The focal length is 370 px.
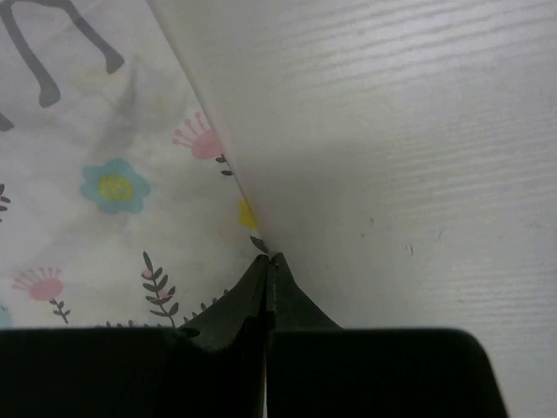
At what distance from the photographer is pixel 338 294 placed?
14.6 centimetres

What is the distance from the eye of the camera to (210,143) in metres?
0.141

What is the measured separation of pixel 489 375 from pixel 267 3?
0.428 feet

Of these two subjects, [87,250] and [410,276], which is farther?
[87,250]

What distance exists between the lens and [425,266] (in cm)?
13.8

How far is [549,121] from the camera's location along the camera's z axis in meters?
0.121

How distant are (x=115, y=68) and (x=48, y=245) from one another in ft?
0.275

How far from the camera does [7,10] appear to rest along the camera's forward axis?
5.67 inches

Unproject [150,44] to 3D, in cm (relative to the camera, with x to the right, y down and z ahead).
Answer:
(-4.7, -6.1, 13.7)

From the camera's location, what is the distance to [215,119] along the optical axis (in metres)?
0.139

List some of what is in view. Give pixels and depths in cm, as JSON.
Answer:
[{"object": "cloth", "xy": [95, 173], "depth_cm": 15.3}]

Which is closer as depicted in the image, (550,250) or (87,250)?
(550,250)

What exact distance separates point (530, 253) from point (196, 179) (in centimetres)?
12.7

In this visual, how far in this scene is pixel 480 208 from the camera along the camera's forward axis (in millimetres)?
130

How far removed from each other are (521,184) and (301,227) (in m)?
0.079

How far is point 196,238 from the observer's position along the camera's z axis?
15.1 centimetres

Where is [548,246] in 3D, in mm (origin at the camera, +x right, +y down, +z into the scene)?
(96, 13, 129)
